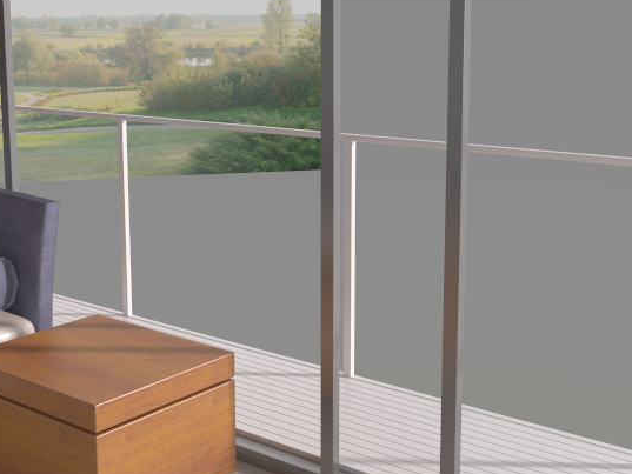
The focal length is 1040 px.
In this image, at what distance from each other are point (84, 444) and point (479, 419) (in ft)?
5.59

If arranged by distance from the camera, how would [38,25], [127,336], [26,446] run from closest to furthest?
[26,446], [127,336], [38,25]

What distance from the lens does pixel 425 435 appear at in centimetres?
382

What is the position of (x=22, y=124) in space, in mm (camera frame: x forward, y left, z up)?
(22907, 6585, 2534)

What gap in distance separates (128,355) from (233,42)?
21.1m

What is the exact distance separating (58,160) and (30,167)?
0.66 meters

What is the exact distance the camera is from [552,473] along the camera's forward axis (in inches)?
140

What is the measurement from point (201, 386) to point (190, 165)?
2120cm

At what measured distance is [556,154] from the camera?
3659 mm

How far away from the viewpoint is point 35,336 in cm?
329

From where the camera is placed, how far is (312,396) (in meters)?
4.16

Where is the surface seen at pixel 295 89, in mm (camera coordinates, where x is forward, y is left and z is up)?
(24224, 464, 3423)

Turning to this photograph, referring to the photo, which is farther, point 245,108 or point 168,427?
point 245,108

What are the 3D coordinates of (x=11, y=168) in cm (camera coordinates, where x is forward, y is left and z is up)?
(434, 130, 29)

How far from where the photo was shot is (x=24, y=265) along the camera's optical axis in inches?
141

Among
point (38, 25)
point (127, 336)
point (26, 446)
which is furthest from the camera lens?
point (38, 25)

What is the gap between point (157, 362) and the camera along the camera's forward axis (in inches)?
121

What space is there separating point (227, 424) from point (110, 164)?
21.0 meters

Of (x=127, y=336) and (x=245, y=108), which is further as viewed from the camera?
(x=245, y=108)

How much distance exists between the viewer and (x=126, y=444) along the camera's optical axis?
2853mm

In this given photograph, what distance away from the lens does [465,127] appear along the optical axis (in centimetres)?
304

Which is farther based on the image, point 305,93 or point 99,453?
point 305,93

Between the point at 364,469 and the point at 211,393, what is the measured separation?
70 centimetres
